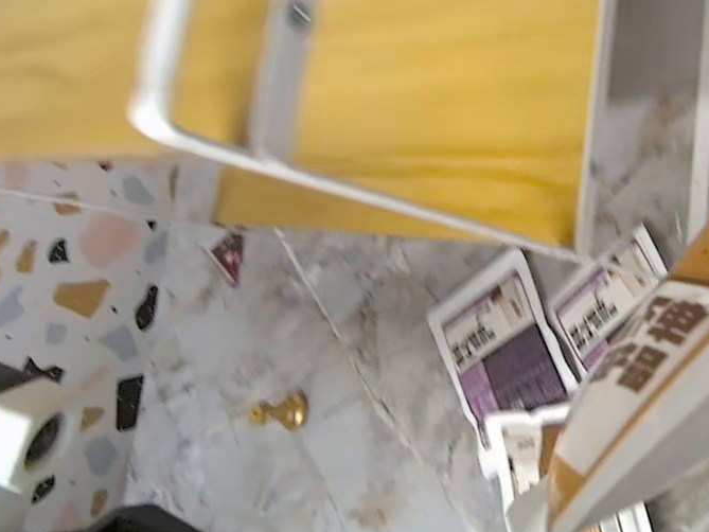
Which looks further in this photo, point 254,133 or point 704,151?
point 704,151

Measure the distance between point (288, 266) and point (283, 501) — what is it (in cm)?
19.4

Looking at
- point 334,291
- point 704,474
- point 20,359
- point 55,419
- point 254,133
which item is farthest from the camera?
point 20,359

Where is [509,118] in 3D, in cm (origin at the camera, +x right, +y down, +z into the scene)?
(7.7, -6.8, 34.2)

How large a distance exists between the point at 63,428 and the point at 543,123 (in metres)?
0.233

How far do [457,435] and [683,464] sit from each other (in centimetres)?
46.5

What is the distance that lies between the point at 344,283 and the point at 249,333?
135 millimetres

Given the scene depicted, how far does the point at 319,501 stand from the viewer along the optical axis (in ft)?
2.141

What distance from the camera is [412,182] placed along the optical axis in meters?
0.388

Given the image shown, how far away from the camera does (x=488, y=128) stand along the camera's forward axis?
13.84 inches

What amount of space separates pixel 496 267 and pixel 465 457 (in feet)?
0.431

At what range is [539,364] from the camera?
49.0 centimetres

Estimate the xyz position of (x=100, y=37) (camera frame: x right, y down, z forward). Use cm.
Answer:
(-8.0, -7.2, 26.1)

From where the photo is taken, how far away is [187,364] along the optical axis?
32.47 inches

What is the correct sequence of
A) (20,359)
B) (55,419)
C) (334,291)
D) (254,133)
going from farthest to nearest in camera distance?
(20,359)
(334,291)
(55,419)
(254,133)

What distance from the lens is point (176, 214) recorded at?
2.916 feet

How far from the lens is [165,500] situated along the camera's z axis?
0.816 m

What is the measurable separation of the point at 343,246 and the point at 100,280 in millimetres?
367

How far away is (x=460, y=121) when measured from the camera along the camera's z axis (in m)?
0.365

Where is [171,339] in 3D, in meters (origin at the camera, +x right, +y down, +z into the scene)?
(-0.179, 0.067, 0.852)

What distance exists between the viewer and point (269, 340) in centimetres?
73.1

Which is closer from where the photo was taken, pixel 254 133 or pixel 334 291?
pixel 254 133
